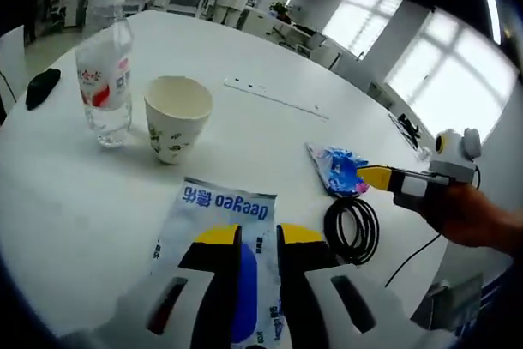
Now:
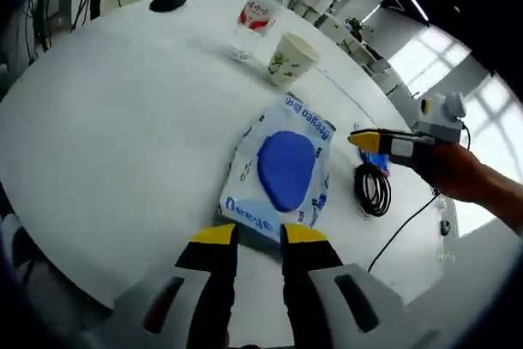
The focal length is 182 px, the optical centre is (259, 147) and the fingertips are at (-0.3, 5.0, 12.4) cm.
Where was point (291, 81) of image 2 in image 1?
[188, 149]
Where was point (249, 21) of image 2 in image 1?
[89, 97]
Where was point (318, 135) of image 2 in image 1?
[251, 218]
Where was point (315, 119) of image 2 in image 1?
[239, 201]
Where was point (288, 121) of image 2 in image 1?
[197, 227]
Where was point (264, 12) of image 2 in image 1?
[95, 77]
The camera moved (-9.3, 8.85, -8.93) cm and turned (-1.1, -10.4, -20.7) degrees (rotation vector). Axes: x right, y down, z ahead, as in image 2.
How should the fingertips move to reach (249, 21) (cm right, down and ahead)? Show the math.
Match in image 1: (89, 97)
Lens distortion: too large to triangulate
Depth ≈ 21.9 cm
Right of the camera ≈ -1.6 cm
Down from the camera ≈ -18.4 cm
Offset = (right, down, depth) - fingertips = (-1.6, -18.4, 21.9) - (-0.3, 5.0, 12.4) = (-1.3, -23.4, 9.5) cm
Is that point where the fingertips would close? no
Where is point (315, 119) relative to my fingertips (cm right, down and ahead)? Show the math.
Match in image 1: (239, 201)
Lens distortion: small
With the camera's turn undone = (239, 201) rotated by (1.1, 10.4, 20.7) degrees = (255, 192)
Disparity in y = 192 - 119 = 73 px
Pixels from centre = 192 - 147 = 45 px
Depth = (focal length · move down - pixels from centre · move ahead) / disparity = (182 · 8.85 - 45 · (-8.93)) / 73 = (1610.7 - (-401.85)) / 73 = 2012.55 / 73 = 27.6 cm
Right of the camera ≈ 8.9 cm
Down from the camera ≈ -4.3 cm
Offset = (right, down, depth) - fingertips = (8.9, -4.3, 27.6) - (-0.3, 5.0, 12.4) = (9.2, -9.3, 15.2) cm
Is that point where the fingertips would close? no
